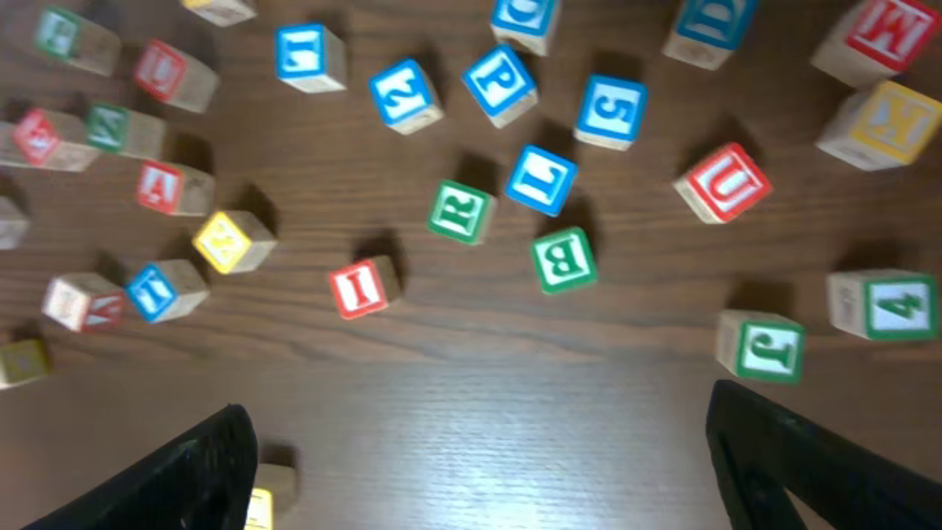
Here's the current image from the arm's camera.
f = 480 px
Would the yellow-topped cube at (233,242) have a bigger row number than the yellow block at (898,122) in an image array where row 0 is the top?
yes
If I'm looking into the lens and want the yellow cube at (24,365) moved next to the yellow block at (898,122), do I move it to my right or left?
left
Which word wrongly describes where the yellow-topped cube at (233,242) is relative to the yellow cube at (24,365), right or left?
left
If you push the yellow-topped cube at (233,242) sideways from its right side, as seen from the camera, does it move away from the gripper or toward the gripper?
away from the gripper
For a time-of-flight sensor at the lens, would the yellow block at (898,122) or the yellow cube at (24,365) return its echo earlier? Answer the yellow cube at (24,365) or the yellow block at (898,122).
the yellow block
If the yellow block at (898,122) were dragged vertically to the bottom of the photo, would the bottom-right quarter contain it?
yes
